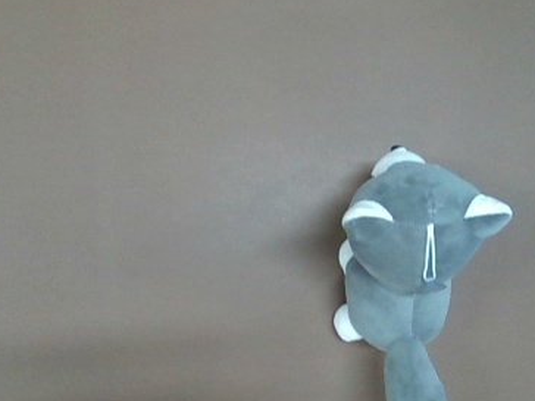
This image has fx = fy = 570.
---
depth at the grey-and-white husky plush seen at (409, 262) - 47.9 centimeters
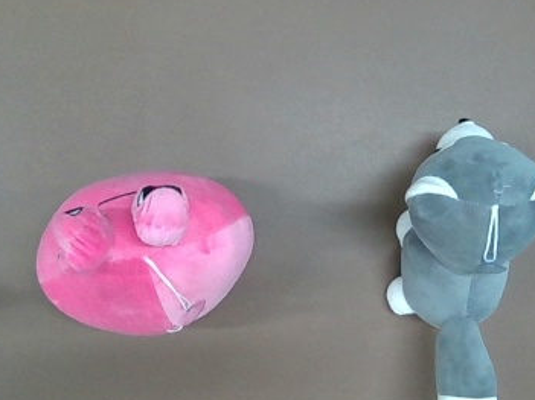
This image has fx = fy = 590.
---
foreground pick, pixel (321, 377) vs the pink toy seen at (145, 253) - The pink toy seen at (145, 253)
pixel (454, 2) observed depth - 60.6 centimeters
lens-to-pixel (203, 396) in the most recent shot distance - 61.8 centimeters
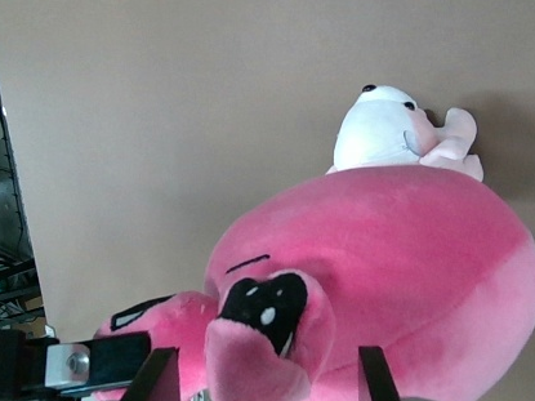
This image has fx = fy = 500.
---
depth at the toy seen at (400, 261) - 21.1 centimeters
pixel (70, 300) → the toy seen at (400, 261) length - 143.4 centimeters
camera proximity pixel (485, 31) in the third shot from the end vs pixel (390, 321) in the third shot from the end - Pixel (390, 321) in the third shot from the end
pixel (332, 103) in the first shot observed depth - 63.0 centimeters
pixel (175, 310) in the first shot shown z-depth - 60.5 centimeters
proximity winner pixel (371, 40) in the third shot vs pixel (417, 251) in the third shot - Pixel (417, 251) in the third shot
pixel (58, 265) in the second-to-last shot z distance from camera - 46.6 centimeters
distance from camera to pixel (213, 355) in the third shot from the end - 60.3 centimeters
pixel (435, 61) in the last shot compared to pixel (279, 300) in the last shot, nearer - Pixel (279, 300) in the last shot
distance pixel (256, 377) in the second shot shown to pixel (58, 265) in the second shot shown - 25.2 centimeters
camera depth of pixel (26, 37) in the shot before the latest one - 62.1 centimeters
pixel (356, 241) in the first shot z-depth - 48.7 centimeters
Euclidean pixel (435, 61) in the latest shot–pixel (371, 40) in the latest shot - 8.9 centimeters
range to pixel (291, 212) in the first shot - 61.9 centimeters
